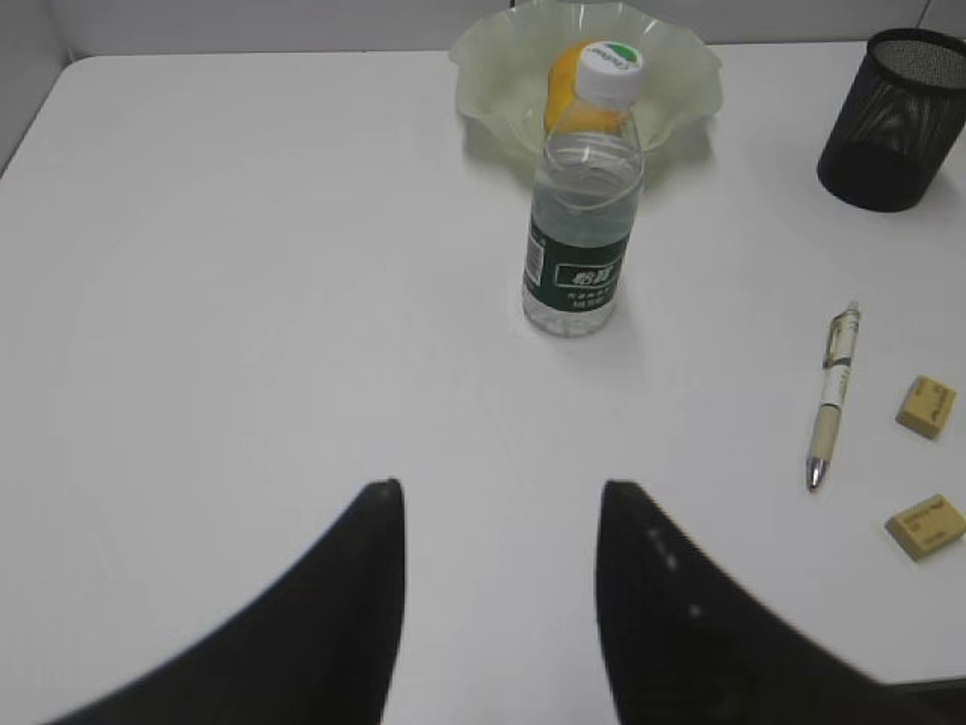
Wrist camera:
1. Suppose the bottle at (589,182) and the yellow eraser at (930,524) swapped spots. In the image, which side of the bottle at (589,182) would the yellow eraser at (930,524) then be on: right or left?
left
2. From the camera's view, which side of the bottle at (589,182) should you push, right or left, to slide it away from the pen at (842,331)?
right
3. Turned upside down by a half turn, would the image show the yellow eraser at (930,524) in its left half?
yes
